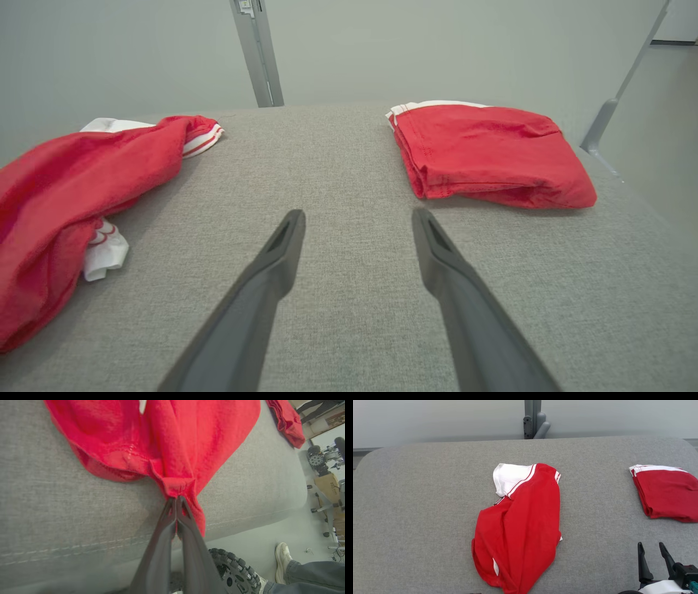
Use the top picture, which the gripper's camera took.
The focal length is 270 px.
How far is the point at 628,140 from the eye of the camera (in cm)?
86.5

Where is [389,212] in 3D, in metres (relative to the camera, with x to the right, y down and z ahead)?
(0.036, 0.015, 0.235)

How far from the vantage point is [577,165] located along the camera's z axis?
0.769 ft

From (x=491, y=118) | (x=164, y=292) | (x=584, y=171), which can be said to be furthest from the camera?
(x=491, y=118)

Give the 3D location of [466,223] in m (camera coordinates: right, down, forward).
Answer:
(0.099, 0.023, 0.226)

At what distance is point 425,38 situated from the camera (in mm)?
624

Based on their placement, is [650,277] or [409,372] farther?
[650,277]

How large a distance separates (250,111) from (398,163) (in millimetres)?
244

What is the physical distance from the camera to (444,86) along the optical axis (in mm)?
705

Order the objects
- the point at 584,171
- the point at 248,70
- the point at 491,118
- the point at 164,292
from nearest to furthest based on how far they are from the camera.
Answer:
the point at 164,292 → the point at 584,171 → the point at 491,118 → the point at 248,70

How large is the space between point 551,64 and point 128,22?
1.021m

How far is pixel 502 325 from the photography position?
0.063 m

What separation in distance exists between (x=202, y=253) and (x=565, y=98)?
0.979 m

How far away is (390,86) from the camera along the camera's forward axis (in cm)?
69.6

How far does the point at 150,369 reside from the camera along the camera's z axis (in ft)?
0.505

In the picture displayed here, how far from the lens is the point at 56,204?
7.26 inches

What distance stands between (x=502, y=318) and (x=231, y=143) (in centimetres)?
32.9

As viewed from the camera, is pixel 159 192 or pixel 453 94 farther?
pixel 453 94

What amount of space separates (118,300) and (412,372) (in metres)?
0.204

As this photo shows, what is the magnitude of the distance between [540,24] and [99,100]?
1117mm

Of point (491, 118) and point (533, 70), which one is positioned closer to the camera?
point (491, 118)

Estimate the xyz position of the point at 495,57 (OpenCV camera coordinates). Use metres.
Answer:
(0.366, -0.349, 0.662)

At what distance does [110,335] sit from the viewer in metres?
0.167
